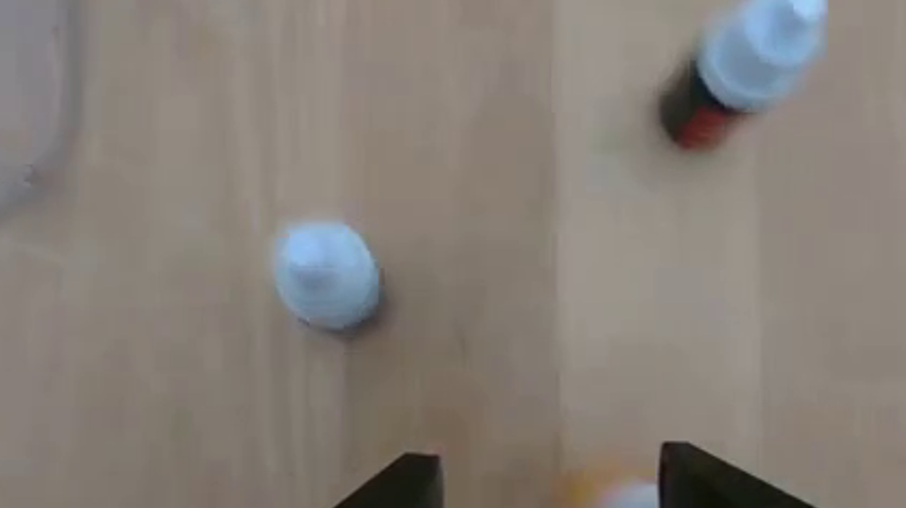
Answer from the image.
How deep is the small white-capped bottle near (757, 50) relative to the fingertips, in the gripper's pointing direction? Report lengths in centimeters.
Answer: Something like 4 cm.
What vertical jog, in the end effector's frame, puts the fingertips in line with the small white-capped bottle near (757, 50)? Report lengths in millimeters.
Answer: Move 62 mm up.
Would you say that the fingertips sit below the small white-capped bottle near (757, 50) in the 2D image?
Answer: Yes.
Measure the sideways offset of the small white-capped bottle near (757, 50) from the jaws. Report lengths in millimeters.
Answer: Close to 38 mm to the right.
